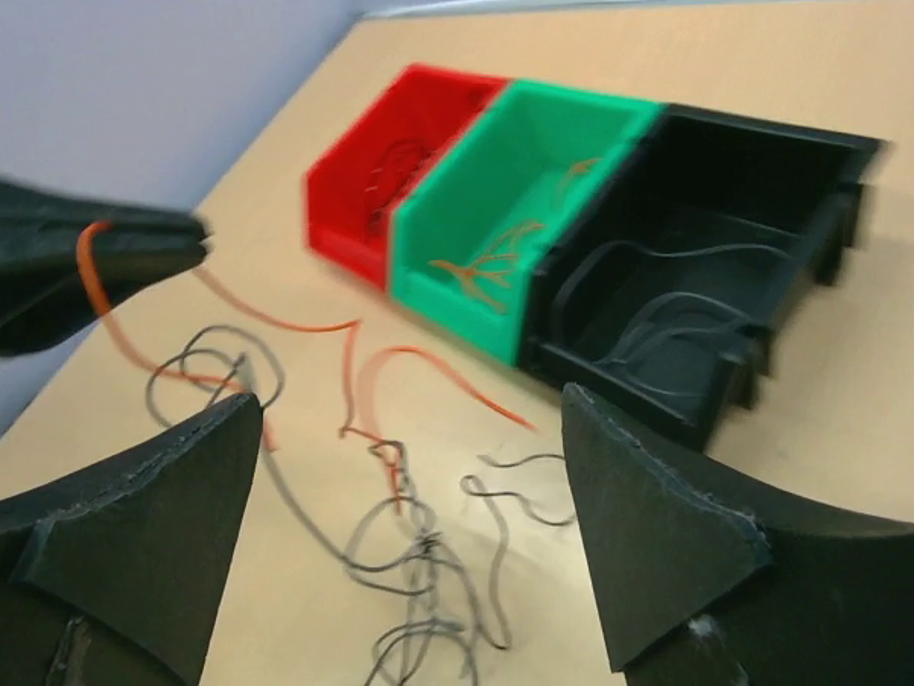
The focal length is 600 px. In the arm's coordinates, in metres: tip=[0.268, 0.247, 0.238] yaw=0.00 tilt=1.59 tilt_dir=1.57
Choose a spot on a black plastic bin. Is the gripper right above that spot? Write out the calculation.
Black plastic bin: pixel (662, 298)
Where the gripper would land: (604, 621)
Error right in the image ≈ 0.073 m
Error up in the image ≈ 0.176 m
Image right, in the arm's axes = (cos(yaw), sin(yaw)) = (cos(0.00), sin(0.00)) = (1.000, 0.000)
Image up, in the arm's axes = (-sin(yaw), cos(yaw)) = (0.000, 1.000)
Move = error right * image right + error up * image up = 0.073 * (1.000, 0.000) + 0.176 * (0.000, 1.000) = (0.073, 0.176) m
Target = tip + move = (0.268, 0.247) + (0.073, 0.176) = (0.341, 0.423) m
Length of the move = sqrt(0.073^2 + 0.176^2) = 0.191 m
Lined up (within 0.02 m)? 0.191 >= 0.02, so no
